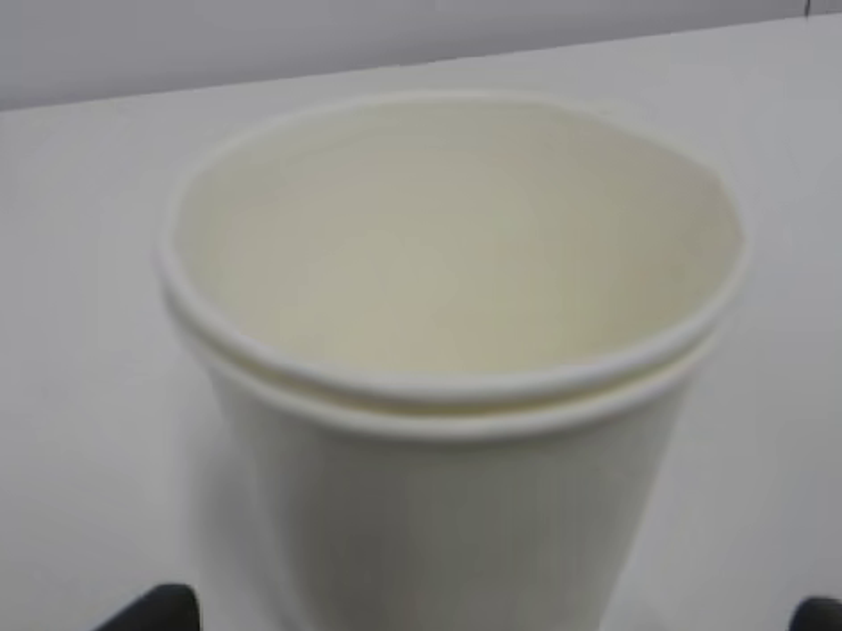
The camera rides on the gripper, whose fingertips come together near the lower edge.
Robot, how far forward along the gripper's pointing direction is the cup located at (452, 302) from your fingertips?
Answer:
2.0 inches
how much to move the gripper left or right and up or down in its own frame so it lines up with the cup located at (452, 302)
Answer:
0.3 inches to the left; 1.3 inches up
